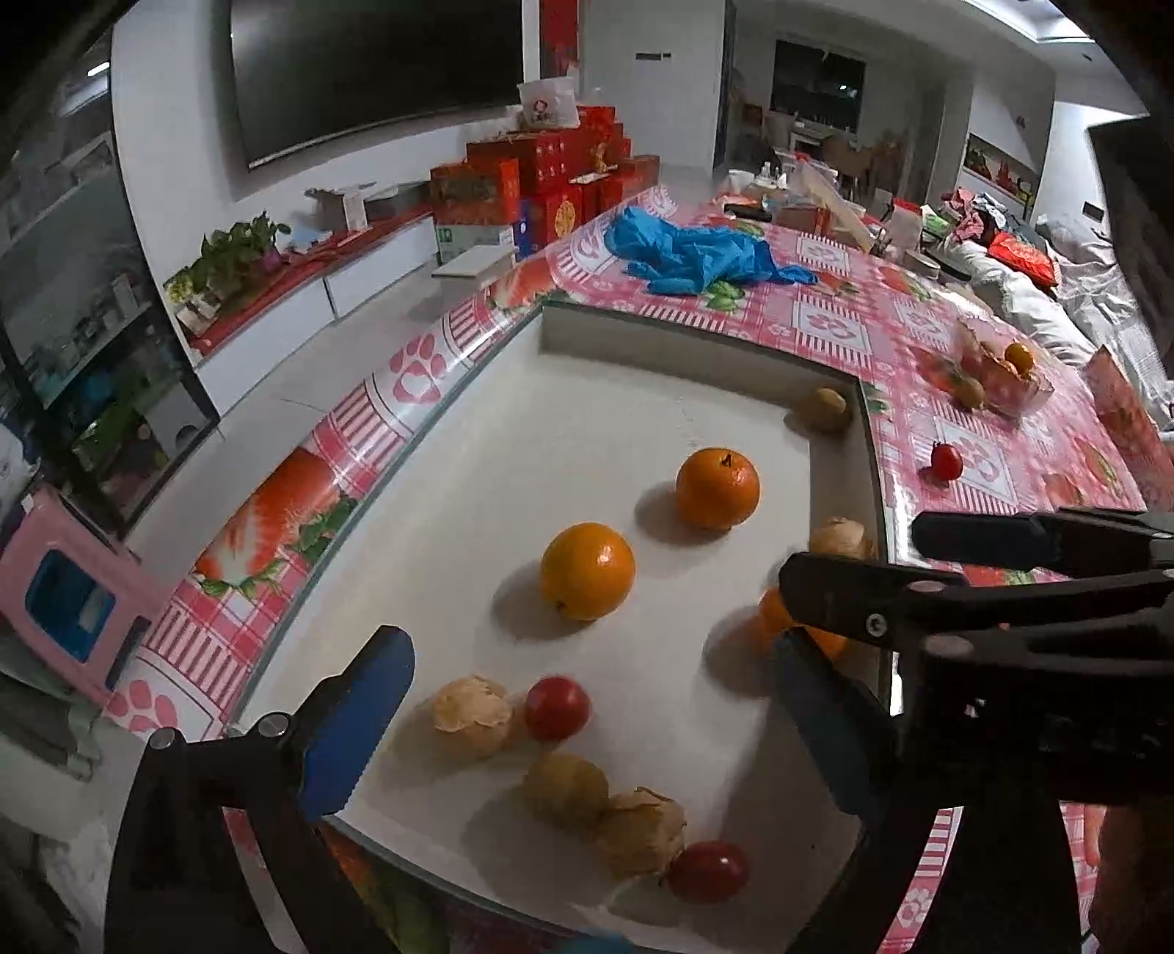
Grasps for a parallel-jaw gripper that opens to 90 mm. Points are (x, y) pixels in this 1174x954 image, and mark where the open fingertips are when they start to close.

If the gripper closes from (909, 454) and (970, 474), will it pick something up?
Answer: Yes

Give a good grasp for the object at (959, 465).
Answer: [[904, 444], [978, 490]]

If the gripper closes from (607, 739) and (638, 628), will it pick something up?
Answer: No

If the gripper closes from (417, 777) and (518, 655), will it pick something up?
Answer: Yes

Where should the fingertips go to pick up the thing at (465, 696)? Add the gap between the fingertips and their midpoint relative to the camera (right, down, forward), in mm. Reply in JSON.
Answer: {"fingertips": [[472, 664], [478, 785]], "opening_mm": 45, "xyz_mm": [-41, 77, 141]}

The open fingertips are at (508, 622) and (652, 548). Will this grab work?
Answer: Yes

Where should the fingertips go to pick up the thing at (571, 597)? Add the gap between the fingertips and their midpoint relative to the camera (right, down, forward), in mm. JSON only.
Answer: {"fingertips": [[517, 588], [657, 591]], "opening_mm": 55, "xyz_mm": [-1, 34, 174]}

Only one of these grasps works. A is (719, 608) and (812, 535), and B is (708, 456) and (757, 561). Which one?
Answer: B

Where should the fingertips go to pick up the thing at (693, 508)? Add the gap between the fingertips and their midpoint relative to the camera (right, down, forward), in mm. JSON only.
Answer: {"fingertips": [[685, 569], [763, 475]], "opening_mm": 71, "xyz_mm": [62, 7, 197]}

